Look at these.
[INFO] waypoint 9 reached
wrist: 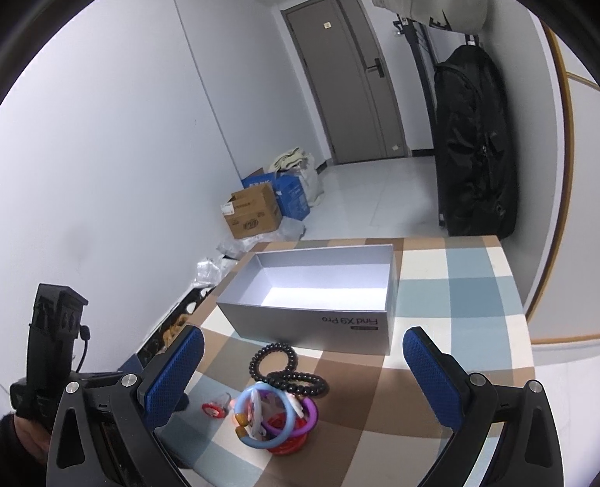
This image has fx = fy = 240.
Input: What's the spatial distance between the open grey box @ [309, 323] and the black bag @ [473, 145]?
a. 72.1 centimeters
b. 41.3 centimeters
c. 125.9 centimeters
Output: b
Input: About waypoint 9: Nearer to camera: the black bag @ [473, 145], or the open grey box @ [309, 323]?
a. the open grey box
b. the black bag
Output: a
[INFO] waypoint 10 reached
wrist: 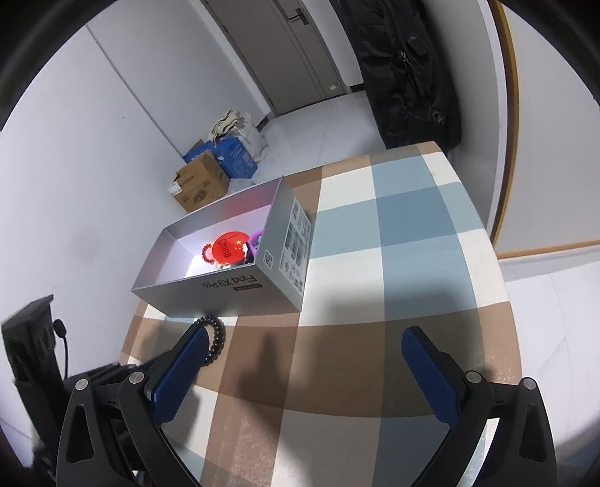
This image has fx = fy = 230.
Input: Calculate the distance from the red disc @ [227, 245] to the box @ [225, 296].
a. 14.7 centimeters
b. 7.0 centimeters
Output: b
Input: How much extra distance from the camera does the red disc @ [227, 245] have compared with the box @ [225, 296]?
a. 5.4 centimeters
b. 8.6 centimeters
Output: a
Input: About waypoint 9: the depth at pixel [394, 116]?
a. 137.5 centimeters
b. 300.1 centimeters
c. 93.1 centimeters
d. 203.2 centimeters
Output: d
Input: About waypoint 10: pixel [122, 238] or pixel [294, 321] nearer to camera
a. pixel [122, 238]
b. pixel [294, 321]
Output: b
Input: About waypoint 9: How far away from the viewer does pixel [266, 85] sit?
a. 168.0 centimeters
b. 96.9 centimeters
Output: a
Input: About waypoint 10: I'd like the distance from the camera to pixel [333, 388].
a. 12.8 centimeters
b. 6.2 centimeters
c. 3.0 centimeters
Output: a
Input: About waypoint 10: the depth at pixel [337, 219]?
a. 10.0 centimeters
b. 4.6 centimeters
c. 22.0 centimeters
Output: c
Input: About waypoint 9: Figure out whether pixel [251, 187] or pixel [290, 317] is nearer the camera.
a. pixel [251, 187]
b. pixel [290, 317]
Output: b
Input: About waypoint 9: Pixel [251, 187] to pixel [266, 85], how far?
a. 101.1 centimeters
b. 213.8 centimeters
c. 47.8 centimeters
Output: a
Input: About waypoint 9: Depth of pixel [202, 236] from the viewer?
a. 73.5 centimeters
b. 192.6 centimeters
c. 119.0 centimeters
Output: c
